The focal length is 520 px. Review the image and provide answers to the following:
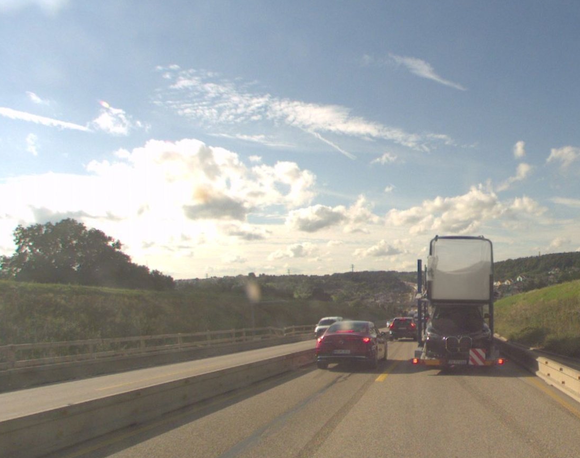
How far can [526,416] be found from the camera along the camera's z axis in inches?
269

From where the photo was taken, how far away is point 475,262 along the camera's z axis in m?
13.3

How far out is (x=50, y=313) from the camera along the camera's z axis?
236ft

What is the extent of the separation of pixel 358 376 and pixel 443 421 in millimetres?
6379

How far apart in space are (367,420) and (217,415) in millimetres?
2528

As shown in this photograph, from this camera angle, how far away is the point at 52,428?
6.72 metres

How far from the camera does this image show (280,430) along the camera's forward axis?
7.04m

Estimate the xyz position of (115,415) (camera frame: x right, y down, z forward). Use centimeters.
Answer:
(-234, 260, 782)

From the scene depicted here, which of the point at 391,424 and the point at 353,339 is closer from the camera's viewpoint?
the point at 391,424

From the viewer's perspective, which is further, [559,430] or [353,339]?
[353,339]

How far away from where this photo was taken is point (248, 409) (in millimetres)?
8948

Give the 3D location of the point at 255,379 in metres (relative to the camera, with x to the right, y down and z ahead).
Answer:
(-0.75, 3.56, 12.66)

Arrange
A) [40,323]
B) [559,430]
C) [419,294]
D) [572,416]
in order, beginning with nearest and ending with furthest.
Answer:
1. [559,430]
2. [572,416]
3. [419,294]
4. [40,323]

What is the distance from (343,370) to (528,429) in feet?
30.2

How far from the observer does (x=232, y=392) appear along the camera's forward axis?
1121cm

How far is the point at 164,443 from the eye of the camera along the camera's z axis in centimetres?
667

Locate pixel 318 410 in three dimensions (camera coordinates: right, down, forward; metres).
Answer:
(0.48, 2.93, 8.36)

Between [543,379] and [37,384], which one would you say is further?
[37,384]

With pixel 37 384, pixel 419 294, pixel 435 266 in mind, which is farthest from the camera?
pixel 37 384

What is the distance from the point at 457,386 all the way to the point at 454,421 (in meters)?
3.81

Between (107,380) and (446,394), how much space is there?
33.6 feet

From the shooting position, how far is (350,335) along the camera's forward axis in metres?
14.5

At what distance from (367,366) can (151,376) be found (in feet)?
20.4
